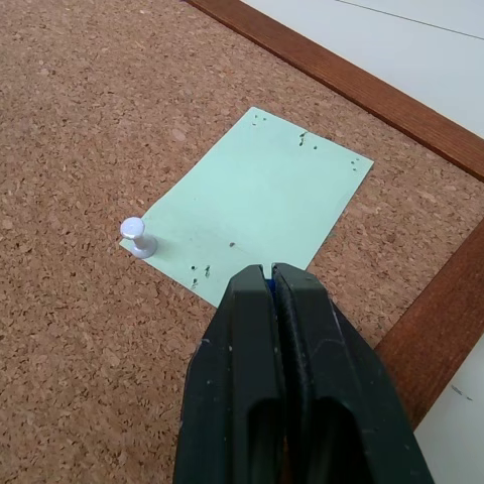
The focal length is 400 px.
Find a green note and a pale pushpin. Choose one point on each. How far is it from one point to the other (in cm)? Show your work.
Green note: at (258, 208), depth ≈ 12.4 cm
Pale pushpin: at (137, 238), depth ≈ 10.5 cm
Gap in the image plane ≈ 3.5 cm
Depth gap = 12.4 - 10.5 = 1.9 cm
Straight-line distance = √(gap in the image plane² + depth gap²) = √(3.5² + 1.9²) = 4.0 cm
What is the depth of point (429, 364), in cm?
9.8
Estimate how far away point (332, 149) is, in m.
0.14
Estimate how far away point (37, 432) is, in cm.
8.9
